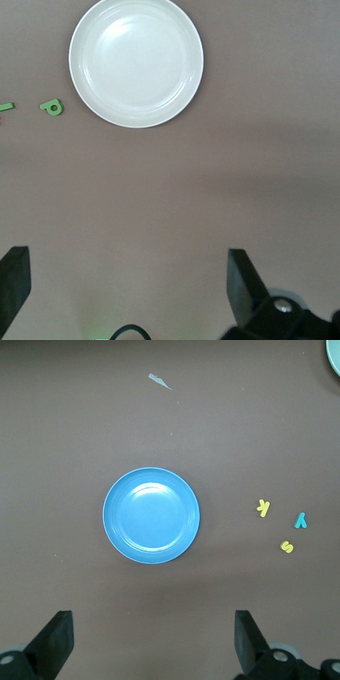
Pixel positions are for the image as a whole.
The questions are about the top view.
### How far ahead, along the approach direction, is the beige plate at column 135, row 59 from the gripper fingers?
36.8 centimetres.

